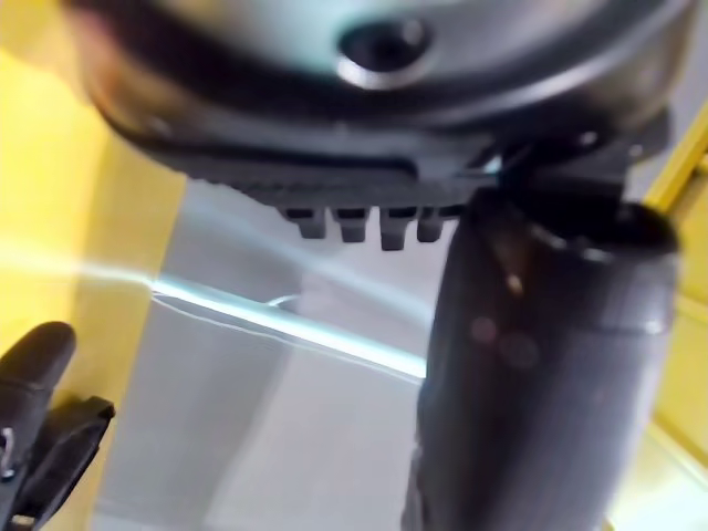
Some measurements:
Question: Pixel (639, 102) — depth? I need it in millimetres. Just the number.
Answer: 48

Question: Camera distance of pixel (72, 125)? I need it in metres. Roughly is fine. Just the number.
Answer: 0.18

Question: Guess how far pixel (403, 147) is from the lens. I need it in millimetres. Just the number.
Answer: 56

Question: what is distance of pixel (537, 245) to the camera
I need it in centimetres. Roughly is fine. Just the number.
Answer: 5

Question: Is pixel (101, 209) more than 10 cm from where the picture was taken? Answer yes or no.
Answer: Yes

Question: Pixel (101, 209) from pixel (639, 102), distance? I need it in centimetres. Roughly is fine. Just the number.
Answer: 31

